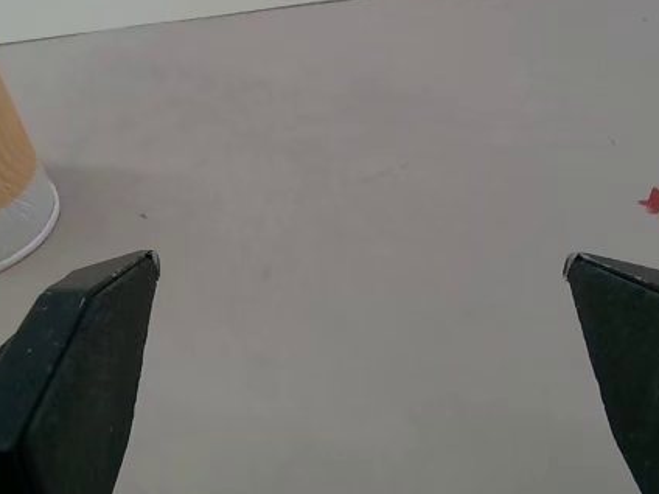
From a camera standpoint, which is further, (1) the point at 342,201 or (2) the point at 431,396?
(1) the point at 342,201

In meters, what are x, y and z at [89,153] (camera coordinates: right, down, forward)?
(-0.092, -0.036, 0.230)

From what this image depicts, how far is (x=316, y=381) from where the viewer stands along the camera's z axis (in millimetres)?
155

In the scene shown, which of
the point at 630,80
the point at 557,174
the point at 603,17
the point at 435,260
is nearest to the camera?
the point at 435,260

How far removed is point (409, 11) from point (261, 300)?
0.23 m

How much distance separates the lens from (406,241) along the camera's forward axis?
0.20 m

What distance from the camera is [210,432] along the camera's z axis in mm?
143

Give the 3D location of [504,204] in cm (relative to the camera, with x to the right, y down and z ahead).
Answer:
(5.9, -1.5, 21.1)

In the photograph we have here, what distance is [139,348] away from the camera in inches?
3.65

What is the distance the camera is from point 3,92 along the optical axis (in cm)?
17.9

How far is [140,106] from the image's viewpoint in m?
0.26

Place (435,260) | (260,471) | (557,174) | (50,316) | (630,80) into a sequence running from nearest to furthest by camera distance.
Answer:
(50,316) < (260,471) < (435,260) < (557,174) < (630,80)

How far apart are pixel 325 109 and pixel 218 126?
0.150ft

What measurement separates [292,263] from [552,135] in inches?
4.90

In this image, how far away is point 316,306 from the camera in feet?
0.57

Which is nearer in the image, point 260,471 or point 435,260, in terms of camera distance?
point 260,471

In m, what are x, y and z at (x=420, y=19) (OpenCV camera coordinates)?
(0.049, -0.123, 0.330)

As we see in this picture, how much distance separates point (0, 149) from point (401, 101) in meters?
0.16

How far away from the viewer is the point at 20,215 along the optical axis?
189 mm

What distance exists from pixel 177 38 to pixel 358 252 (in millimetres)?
180

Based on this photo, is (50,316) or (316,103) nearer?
(50,316)

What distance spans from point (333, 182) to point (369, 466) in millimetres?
109

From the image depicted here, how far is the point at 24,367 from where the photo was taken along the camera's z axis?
0.07 m
